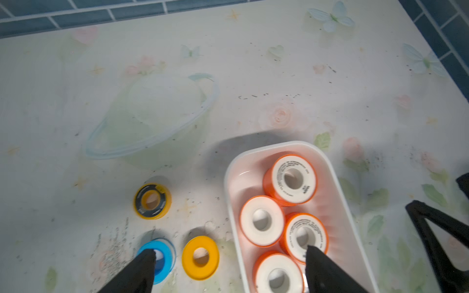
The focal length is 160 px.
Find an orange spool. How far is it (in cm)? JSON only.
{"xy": [290, 179], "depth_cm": 26.2}
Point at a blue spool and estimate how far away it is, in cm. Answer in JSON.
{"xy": [160, 244], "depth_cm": 24.5}
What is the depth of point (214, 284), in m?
0.251
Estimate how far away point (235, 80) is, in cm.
34.9
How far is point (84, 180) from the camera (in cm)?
27.7
